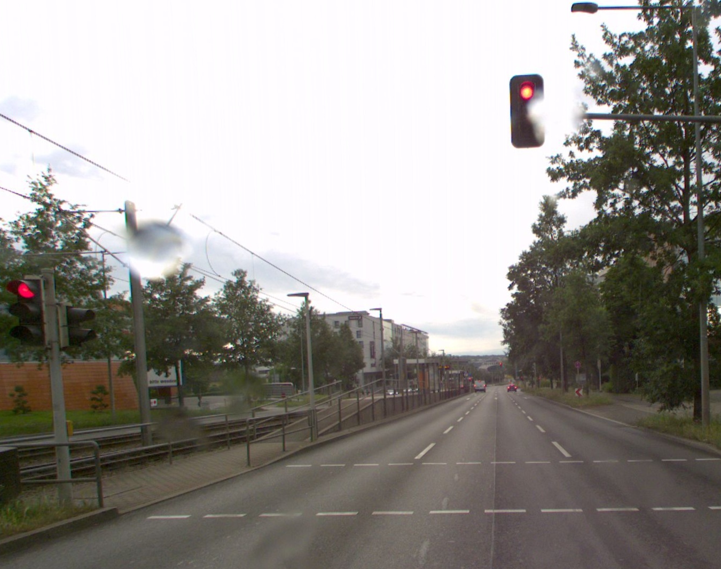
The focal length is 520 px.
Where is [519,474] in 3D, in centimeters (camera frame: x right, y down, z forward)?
(270, 318, 823)

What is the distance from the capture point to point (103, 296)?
39972 mm

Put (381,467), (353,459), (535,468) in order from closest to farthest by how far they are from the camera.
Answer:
(535,468) → (381,467) → (353,459)

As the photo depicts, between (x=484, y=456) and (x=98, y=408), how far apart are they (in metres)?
49.0

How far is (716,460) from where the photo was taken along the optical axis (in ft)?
27.4

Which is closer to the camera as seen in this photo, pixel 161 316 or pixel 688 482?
pixel 688 482

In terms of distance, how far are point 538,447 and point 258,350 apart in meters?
44.0

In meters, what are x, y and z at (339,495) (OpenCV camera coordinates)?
(-0.31, 2.99, 7.38)

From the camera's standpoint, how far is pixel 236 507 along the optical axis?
6970 mm

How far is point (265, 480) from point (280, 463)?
192 centimetres

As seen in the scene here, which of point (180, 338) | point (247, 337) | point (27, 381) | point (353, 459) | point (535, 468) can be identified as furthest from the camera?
point (247, 337)

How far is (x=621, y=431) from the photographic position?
583 inches

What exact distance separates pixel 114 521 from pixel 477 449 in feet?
25.6

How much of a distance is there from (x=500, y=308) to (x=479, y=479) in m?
39.3

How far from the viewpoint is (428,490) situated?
7299mm

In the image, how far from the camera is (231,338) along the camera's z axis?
5430cm

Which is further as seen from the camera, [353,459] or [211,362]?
[211,362]

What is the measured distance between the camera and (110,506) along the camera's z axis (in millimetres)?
6978

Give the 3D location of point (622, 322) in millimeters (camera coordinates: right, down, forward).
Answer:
(24746, 3075, 45451)

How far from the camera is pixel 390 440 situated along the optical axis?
14.7 m

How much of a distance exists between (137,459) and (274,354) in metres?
41.8

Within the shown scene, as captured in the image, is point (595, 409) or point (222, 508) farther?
point (595, 409)

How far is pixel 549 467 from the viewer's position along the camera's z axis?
8.74 m
